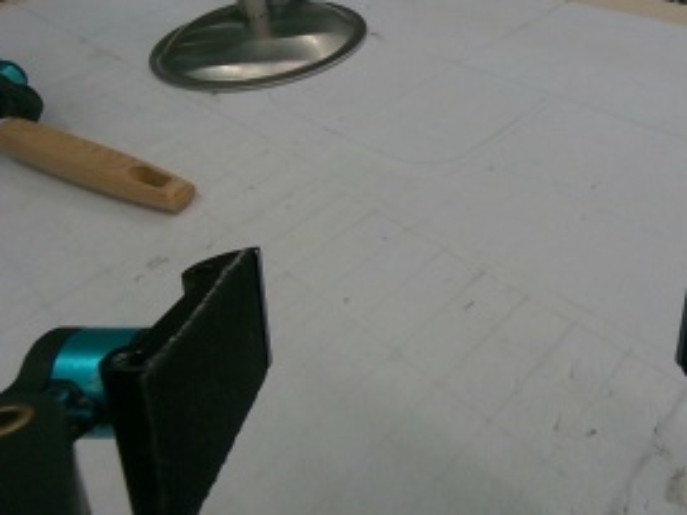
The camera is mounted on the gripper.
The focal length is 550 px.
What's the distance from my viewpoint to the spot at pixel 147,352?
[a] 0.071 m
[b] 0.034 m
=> [a]
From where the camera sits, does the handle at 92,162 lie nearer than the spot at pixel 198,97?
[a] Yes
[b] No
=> [a]
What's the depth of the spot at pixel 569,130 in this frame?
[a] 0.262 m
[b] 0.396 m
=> [a]
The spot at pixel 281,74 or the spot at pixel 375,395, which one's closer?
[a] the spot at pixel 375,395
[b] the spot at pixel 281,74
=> [a]
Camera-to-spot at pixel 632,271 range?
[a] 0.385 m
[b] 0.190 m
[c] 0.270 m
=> [b]
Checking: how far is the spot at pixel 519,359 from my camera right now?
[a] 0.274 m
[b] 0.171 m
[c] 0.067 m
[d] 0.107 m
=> [b]
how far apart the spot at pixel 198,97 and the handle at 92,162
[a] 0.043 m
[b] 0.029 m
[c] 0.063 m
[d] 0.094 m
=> [d]
